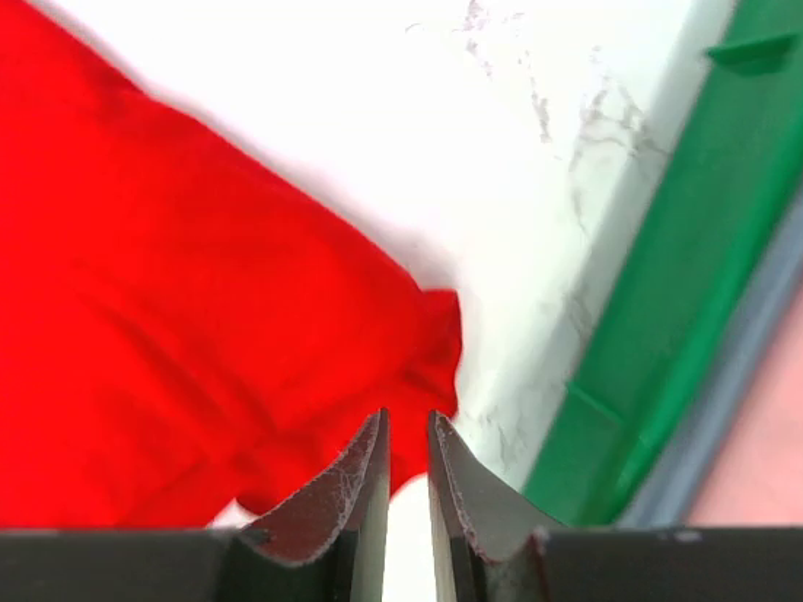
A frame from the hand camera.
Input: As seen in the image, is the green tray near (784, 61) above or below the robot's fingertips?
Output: In the image, the green tray near (784, 61) is above the robot's fingertips.
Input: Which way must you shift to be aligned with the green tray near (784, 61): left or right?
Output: Relative to my fingers, the green tray near (784, 61) is on my right.
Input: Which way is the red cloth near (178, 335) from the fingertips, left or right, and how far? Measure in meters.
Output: Compared with the fingertips, the red cloth near (178, 335) sits off to the side by 0.072 meters to the left.
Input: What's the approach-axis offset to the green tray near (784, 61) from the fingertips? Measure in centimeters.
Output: The fingertips would come level with the green tray near (784, 61) after a forward move of 9.0 centimeters.
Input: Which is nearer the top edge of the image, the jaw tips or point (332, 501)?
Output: The jaw tips are nearer the top of the image than point (332, 501).
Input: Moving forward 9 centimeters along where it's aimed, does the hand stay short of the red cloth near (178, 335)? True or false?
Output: false
